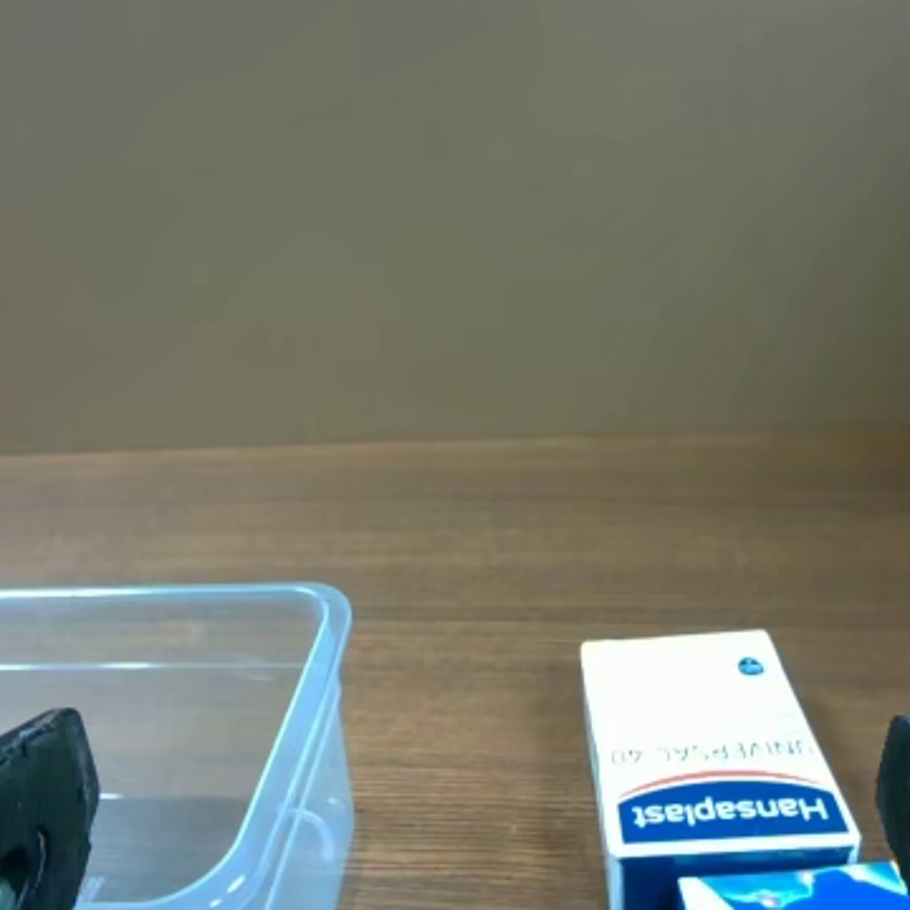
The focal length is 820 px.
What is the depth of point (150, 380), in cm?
63.4
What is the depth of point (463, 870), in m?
0.297
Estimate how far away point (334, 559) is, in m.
0.497
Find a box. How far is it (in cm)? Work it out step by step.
Position in the image: (714, 784)
Edges: (594, 779), (819, 751)
Apparent size = √((819 − 594)² + (779 − 751)²) = 227 px
Real size ≈ 8.0 cm
Depth = focal length × real size / apparent size = 820 × 8.0 / 227 = 28.9 cm
